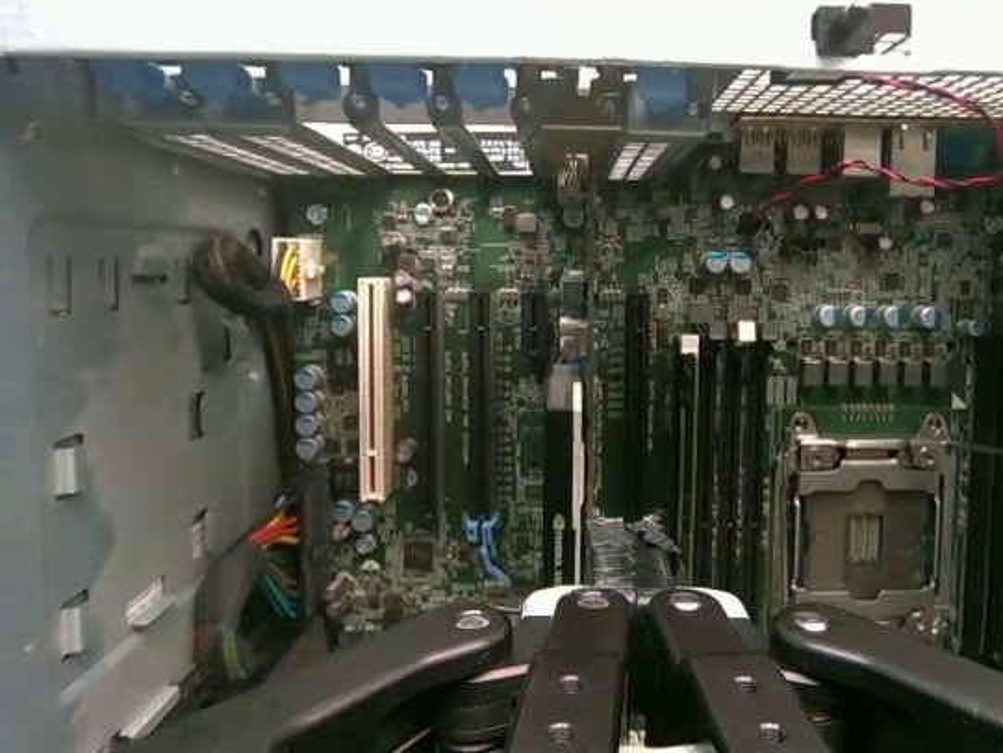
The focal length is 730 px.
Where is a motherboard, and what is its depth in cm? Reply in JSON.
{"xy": [718, 353], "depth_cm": 28.5}
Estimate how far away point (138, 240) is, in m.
0.197
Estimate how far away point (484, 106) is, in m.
0.174
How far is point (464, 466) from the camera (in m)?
0.292
